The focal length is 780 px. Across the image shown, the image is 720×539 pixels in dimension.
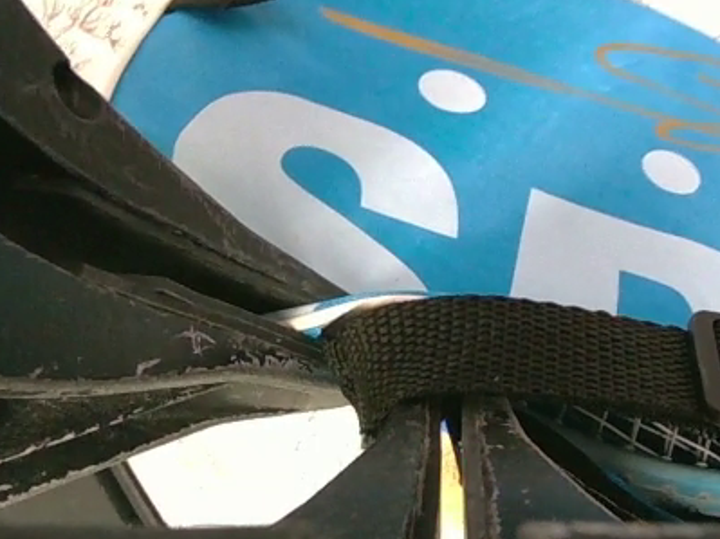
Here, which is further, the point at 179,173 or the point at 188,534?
the point at 179,173

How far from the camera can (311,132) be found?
201mm

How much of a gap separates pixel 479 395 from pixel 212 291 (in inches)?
1.95

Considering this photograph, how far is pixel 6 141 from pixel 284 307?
2.29 inches

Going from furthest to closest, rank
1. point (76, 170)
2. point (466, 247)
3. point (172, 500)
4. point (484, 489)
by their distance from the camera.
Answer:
point (172, 500), point (466, 247), point (76, 170), point (484, 489)

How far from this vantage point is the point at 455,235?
185 mm

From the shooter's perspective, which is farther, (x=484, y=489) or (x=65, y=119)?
(x=65, y=119)

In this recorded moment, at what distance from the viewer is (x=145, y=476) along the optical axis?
0.332 meters

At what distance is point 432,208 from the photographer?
0.190 meters

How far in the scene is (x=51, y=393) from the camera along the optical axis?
10.5 centimetres

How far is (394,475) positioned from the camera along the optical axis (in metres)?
0.093

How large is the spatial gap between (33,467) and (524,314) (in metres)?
0.091

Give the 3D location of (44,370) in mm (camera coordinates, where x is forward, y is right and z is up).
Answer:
(100, -38, -12)

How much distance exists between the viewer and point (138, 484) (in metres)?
0.333

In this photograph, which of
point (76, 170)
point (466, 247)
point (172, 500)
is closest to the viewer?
point (76, 170)

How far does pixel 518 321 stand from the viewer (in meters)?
0.126

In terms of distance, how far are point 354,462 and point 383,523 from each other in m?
0.022

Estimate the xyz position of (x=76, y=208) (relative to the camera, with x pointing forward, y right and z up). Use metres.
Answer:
(0.115, -0.039, 0.008)

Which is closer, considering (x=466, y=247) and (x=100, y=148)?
(x=100, y=148)

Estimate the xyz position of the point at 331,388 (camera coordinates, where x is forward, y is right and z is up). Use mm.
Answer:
(154, -5, -23)

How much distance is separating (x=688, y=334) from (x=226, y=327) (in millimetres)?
76

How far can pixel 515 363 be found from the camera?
0.403 ft

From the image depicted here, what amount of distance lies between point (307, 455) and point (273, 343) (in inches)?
7.46
